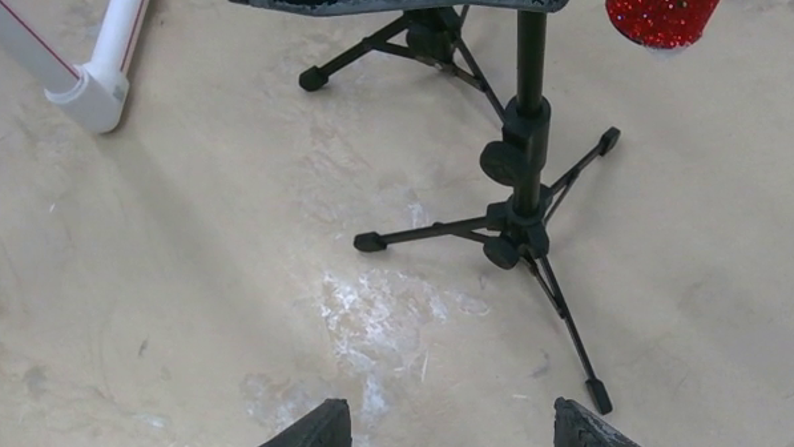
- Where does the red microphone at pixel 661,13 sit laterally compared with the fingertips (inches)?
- Right 3.0 inches
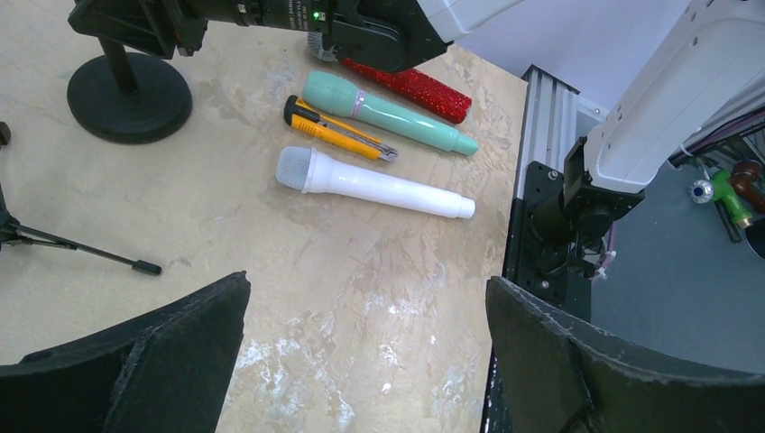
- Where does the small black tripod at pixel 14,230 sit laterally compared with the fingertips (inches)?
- Left 10.8 inches
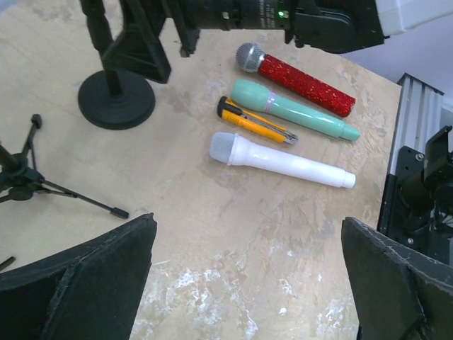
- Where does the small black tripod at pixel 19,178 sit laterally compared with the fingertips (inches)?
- Left 10.2 inches
